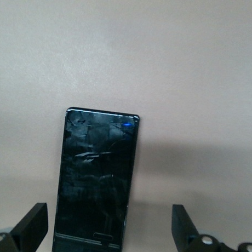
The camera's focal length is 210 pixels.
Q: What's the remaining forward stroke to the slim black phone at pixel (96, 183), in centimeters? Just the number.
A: 4.5
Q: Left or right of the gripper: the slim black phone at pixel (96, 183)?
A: left
